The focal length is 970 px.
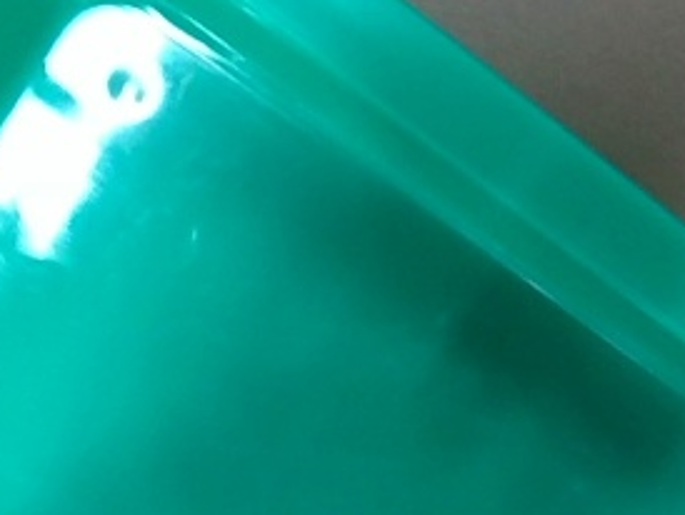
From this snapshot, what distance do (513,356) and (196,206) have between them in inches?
2.56

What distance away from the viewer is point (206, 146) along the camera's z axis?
0.174 meters

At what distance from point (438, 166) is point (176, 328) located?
5.9 cm

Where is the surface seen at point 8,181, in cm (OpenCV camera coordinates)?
(-5.7, -1.3, 17.5)

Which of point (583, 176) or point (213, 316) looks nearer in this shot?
point (583, 176)

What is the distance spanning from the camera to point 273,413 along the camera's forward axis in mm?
186

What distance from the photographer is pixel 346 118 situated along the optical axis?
0.169 meters

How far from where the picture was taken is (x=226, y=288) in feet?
0.591

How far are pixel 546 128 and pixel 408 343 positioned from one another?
5.5 centimetres

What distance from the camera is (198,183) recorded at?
176 millimetres

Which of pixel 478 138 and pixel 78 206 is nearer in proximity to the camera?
pixel 478 138

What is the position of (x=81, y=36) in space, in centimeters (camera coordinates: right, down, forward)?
(-4.2, -3.6, 16.9)

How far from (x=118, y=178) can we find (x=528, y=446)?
0.301 ft

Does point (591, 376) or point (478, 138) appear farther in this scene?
point (591, 376)

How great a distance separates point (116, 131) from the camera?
173mm

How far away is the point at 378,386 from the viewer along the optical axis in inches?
7.28

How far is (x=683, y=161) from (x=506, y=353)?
0.160ft

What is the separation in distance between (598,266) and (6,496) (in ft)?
0.393

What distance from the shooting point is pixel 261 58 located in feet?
0.548

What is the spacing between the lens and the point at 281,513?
0.191 meters

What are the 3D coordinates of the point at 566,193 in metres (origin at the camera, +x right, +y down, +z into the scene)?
(0.034, -0.010, 0.147)
